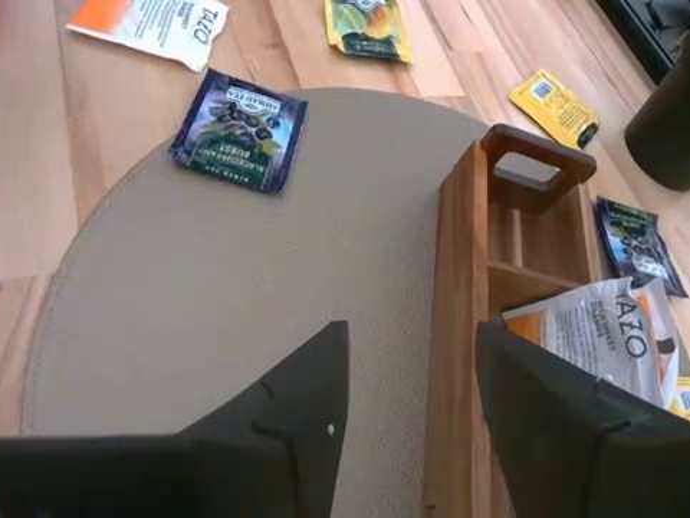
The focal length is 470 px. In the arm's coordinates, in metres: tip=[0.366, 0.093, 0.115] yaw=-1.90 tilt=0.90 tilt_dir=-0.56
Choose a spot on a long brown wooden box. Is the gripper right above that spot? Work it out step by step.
Long brown wooden box: at (465, 288)
Spot straight below the gripper: (318, 429)
Gap right in the picture ≈ 0.062 m
Gap up in the picture ≈ 0.065 m
Picture right, in the arm's axes = (cos(yaw), sin(yaw)) = (cos(-1.90), sin(-1.90)) = (-0.323, -0.946)
Picture up, in the arm's axes = (-sin(yaw), cos(yaw)) = (0.946, -0.323)
Move = gap right × picture right + gap up × picture up = 0.062 × (-0.323, -0.946) + 0.065 × (0.946, -0.323) = (0.041, -0.080) m
Goal = tip + move = (0.366, 0.093) + (0.041, -0.080) = (0.407, 0.013) m
Distance to move = √(0.041² + (-0.080)²) = 0.090 m
Lined up (within 0.02 m)? 0.090 ≥ 0.02, so no
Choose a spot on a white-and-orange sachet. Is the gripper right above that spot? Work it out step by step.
White-and-orange sachet: at (601, 338)
Spot straight below the gripper: (318, 429)
Gap right in the picture ≈ 0.121 m
Gap up in the picture ≈ 0.037 m
Picture right, in the arm's axes = (cos(yaw), sin(yaw)) = (cos(-1.90), sin(-1.90)) = (-0.323, -0.946)
Picture up, in the arm's axes = (-sin(yaw), cos(yaw)) = (0.946, -0.323)
Move = gap right × picture right + gap up × picture up = 0.121 × (-0.323, -0.946) + 0.037 × (0.946, -0.323) = (-0.004, -0.126) m
Goal = tip + move = (0.366, 0.093) + (-0.004, -0.126) = (0.362, -0.033) m
Distance to move = √((-0.004)² + (-0.126)²) = 0.126 m
Lined up (within 0.02 m)? 0.126 ≥ 0.02, so no
